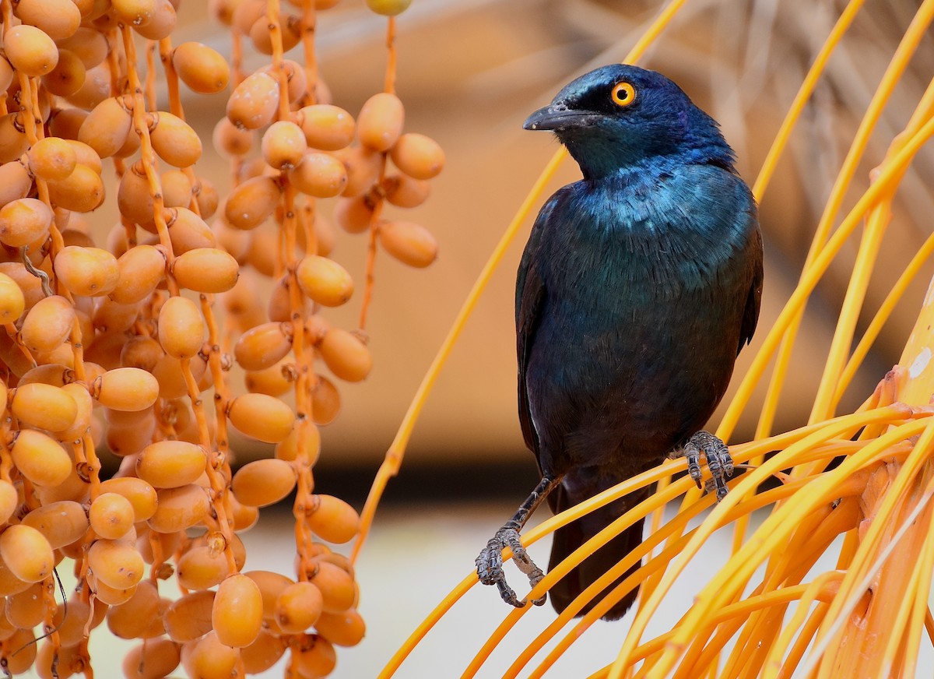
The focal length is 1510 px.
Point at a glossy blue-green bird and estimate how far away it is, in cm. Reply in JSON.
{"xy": [626, 311], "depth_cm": 47.4}
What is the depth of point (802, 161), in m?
0.686
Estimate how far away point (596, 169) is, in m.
0.489
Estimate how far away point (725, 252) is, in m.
0.473
